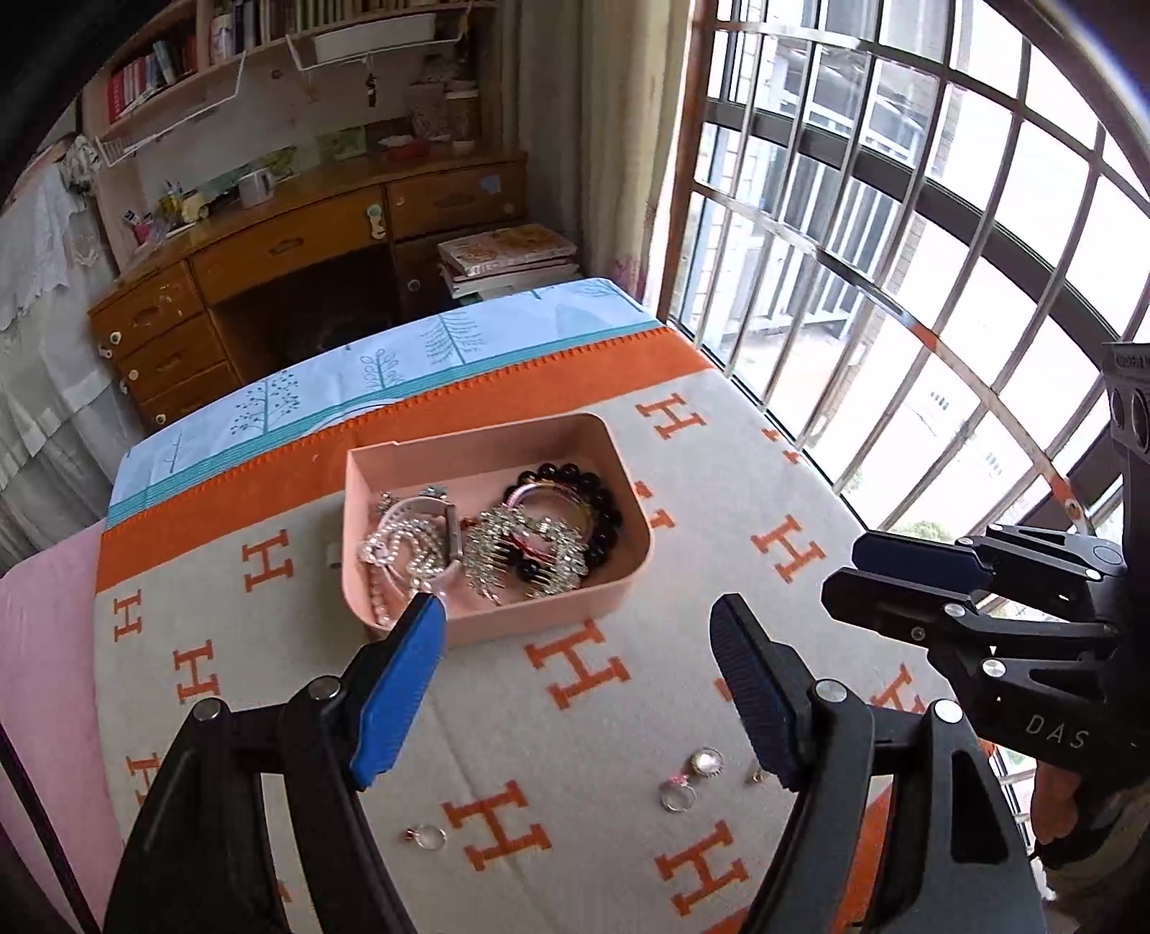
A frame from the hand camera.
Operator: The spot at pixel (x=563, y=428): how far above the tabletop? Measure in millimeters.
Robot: 35 millimeters
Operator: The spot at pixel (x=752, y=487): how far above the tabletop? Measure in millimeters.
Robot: 0 millimeters
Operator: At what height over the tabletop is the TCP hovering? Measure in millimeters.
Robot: 132 millimeters
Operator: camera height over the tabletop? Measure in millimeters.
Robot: 258 millimeters
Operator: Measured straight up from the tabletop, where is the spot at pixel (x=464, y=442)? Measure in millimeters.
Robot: 38 millimeters
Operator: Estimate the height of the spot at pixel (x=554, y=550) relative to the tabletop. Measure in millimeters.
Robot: 25 millimeters
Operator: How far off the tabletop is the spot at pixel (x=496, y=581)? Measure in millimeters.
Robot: 16 millimeters
